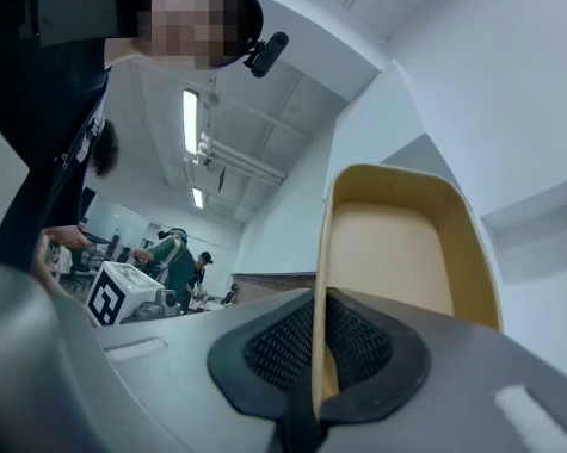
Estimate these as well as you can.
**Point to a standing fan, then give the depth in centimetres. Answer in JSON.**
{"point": null, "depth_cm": null}

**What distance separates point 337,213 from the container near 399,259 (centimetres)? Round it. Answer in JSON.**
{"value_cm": 7}

